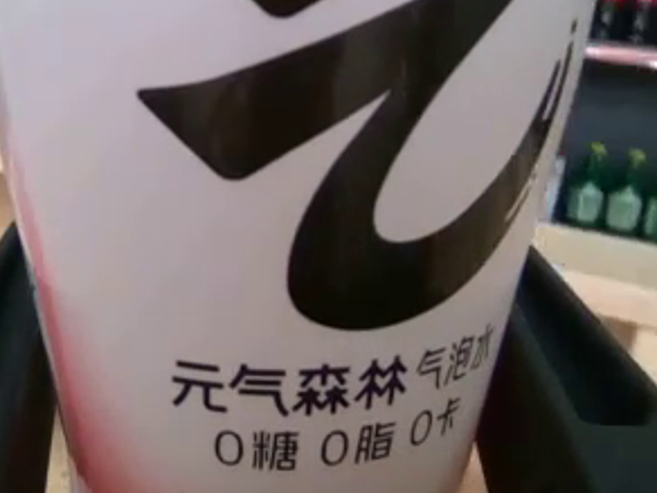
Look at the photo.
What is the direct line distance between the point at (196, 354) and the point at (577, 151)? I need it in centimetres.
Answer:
202.2 centimetres
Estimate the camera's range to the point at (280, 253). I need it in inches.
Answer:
2.6 inches
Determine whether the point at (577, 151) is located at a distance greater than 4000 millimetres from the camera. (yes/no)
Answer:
no
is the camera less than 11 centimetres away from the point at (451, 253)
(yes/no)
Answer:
yes
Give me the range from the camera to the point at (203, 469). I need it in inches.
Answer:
3.1 inches
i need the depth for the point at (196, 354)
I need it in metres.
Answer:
0.071 metres
